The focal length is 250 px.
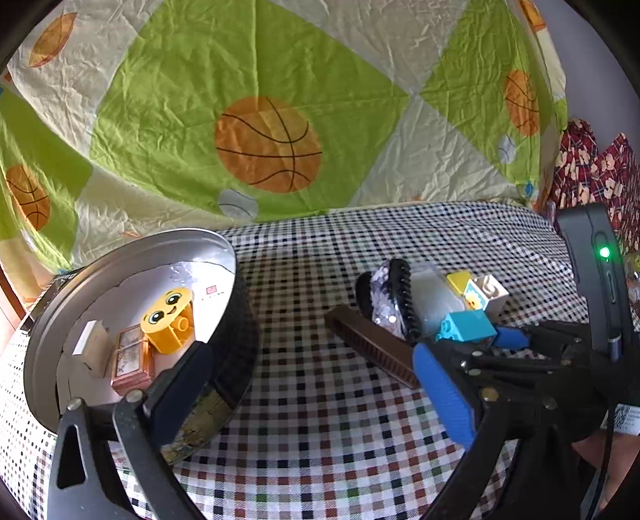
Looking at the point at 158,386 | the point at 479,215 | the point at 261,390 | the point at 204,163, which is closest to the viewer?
the point at 158,386

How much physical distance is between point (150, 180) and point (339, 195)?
12.65 inches

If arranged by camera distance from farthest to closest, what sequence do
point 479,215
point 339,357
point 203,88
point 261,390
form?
point 479,215
point 203,88
point 339,357
point 261,390

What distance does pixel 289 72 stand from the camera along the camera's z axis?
0.272m

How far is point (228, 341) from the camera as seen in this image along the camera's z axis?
14.2 centimetres

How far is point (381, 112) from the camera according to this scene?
333 millimetres

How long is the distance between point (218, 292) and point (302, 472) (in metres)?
0.167

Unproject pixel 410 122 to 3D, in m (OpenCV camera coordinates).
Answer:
(0.152, -0.231, 0.349)

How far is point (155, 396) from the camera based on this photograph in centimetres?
6.1

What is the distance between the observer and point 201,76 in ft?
0.791

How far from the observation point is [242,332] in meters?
0.166

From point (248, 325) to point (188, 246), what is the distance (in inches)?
6.40

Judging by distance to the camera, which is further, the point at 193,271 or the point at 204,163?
the point at 204,163

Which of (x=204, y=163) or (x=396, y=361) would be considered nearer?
(x=396, y=361)

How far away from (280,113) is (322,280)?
9.48 inches

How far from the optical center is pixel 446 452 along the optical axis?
11.1cm

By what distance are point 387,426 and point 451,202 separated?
429 mm

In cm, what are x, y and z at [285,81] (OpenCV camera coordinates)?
(-4.6, -25.1, 27.8)

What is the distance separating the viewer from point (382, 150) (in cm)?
37.4

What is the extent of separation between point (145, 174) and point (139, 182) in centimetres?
2.1

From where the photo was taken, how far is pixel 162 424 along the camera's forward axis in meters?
0.056

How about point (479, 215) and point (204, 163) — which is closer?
point (204, 163)

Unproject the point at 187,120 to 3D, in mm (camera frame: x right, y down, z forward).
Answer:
(-186, -202, 274)
